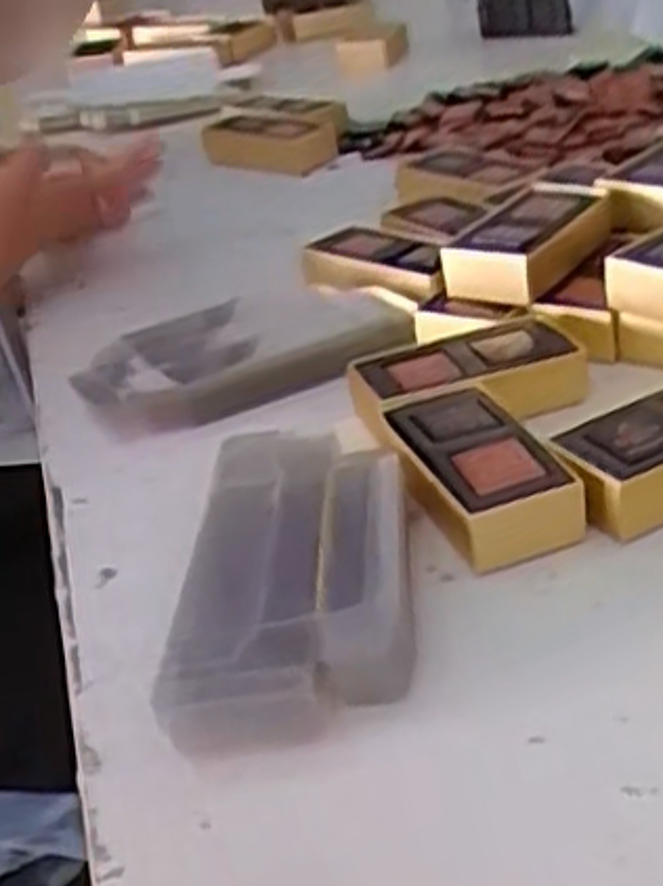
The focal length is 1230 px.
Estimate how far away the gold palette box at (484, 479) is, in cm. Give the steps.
Edge pixels: (418, 399), (548, 554)
Real size ≈ 9.3 cm
Apparent size = √((548 - 418)² + (554 - 399)²) = 202 px
Distance from the camera = focal length · real size / apparent size = 1230 · 9.3 / 202 = 56.6 cm
